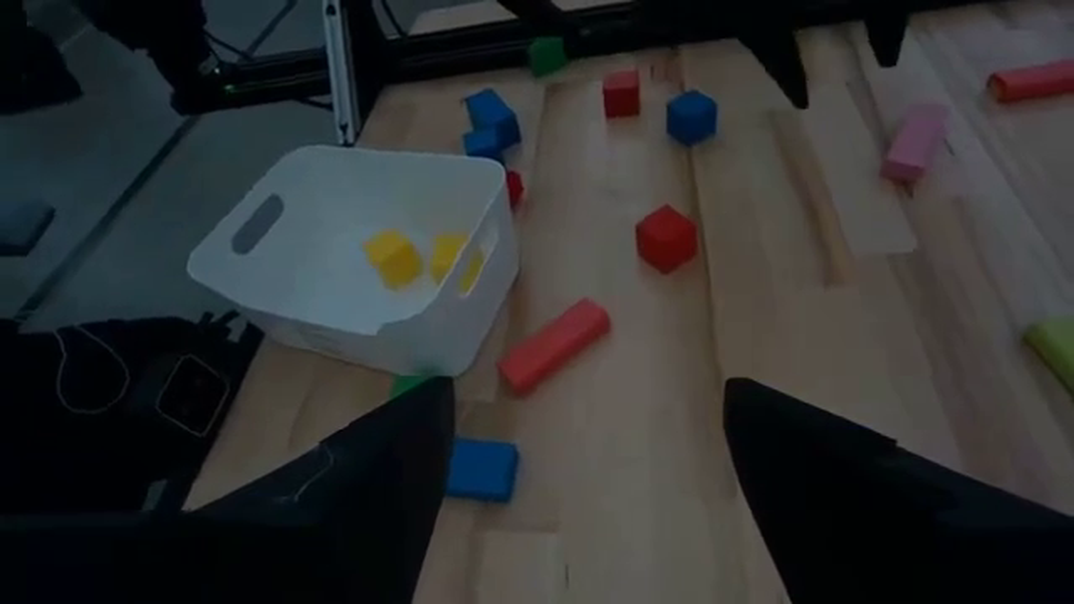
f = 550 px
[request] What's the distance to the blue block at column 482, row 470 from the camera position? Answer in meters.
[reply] It's roughly 0.302 meters from the lens.
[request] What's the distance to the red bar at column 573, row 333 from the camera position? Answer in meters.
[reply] It's roughly 0.350 meters from the lens.
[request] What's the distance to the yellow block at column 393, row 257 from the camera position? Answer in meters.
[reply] It's roughly 0.404 meters from the lens.
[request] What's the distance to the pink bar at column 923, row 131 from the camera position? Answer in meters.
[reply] It's roughly 0.403 meters from the lens.
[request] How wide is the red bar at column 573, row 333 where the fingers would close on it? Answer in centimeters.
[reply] 2.6 centimeters, roughly.
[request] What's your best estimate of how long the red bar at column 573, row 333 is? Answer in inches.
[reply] around 3.0 inches
